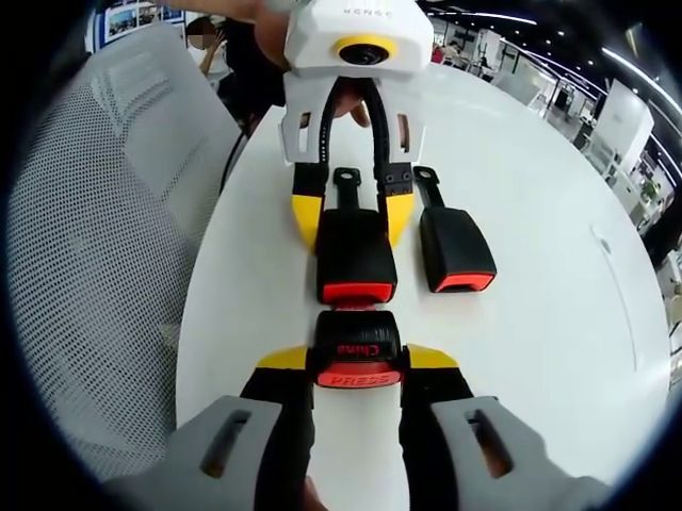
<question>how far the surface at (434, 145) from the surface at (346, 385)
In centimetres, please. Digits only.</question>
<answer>32.1</answer>
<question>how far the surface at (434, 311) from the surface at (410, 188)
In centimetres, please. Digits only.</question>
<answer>9.0</answer>
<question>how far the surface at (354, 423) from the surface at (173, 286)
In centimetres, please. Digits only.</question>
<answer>18.2</answer>
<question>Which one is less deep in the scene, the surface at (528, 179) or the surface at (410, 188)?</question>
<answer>surface at (410, 188)</answer>
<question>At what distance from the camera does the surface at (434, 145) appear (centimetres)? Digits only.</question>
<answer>28.7</answer>
